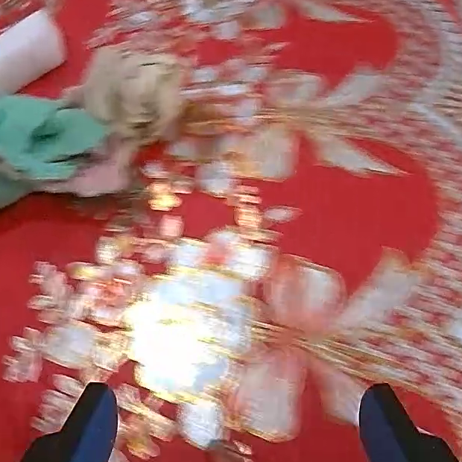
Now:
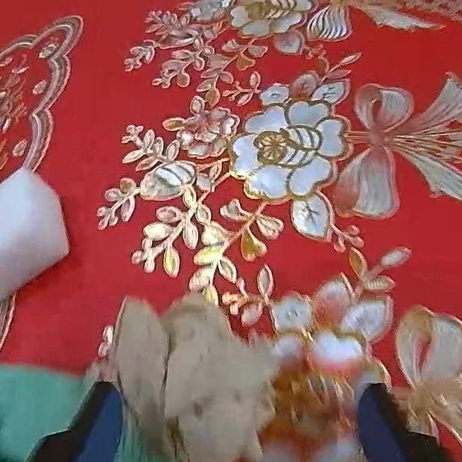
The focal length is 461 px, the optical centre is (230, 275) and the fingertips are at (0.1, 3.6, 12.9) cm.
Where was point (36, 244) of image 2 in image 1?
[45, 49]
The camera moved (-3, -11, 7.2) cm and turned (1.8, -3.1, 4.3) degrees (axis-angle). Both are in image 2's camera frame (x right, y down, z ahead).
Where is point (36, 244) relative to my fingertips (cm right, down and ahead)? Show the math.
Match in image 1: (45, 49)
Lens distortion: too large to triangulate
Estimated depth ≈ 18.1 cm
Right of the camera ≈ -8.1 cm
Down from the camera ≈ -1.3 cm
Offset = (right, down, depth) - fingertips = (-8.1, -1.3, 18.1) - (0.1, 3.6, 12.9) = (-8.2, -4.9, 5.2) cm
Between the fingers? no
